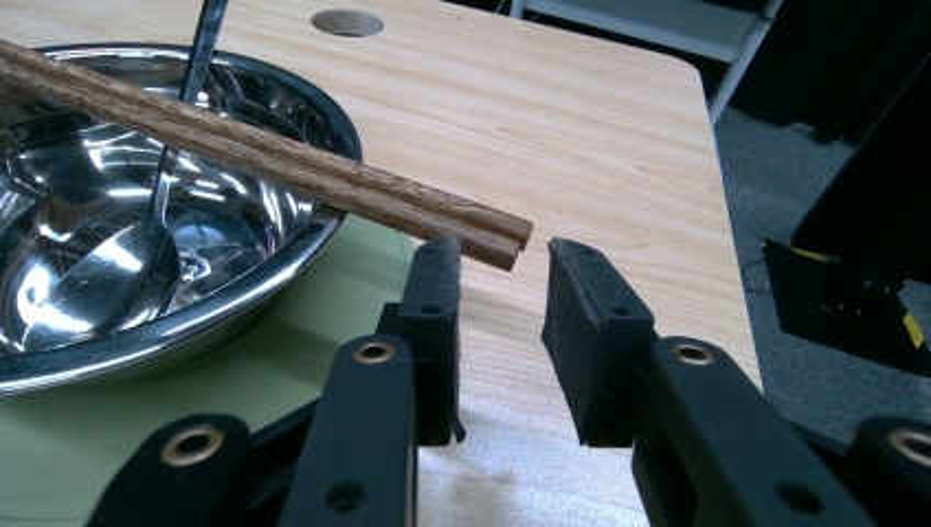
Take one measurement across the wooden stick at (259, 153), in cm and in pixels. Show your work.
Physical size ≈ 1.1 cm
Edges: (252, 172), (267, 133)
Size in the image = √((267 - 252)² + (172 - 133)²) = 42 px
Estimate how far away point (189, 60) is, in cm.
16.4
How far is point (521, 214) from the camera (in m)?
0.21
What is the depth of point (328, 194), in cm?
11.9
